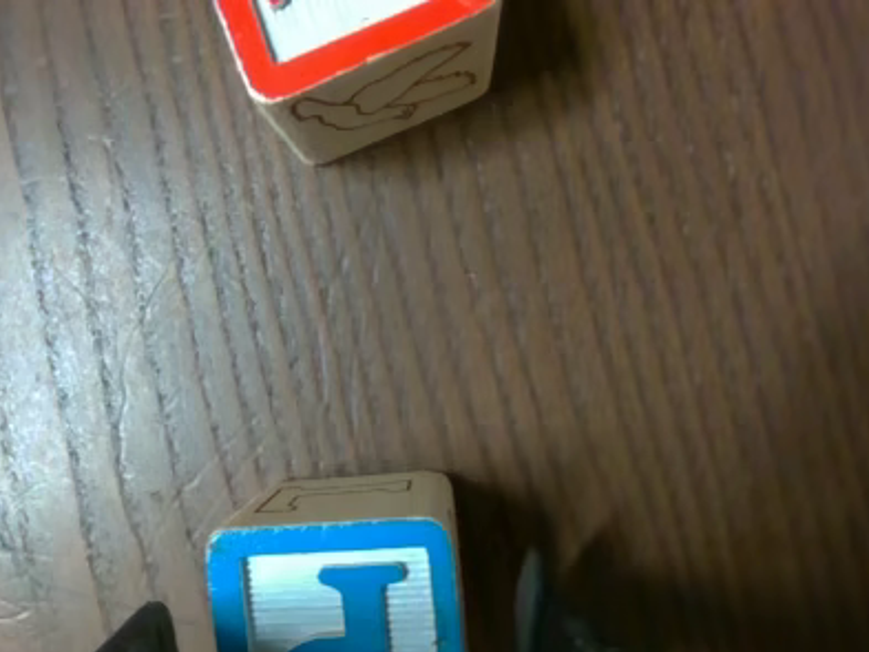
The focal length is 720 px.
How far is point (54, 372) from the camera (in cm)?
12.1
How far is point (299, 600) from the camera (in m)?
0.085
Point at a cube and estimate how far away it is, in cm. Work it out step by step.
Pixel: (332, 560)
Edges: (216, 632), (461, 615)
Span in pixels = √((461 − 216)² + (632 − 615)²) = 246 px
Real span ≈ 2.9 cm
Depth = focal length × real span ÷ span in pixels = 720 × 2.9 ÷ 246 = 8.5 cm
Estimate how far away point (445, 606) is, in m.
0.082
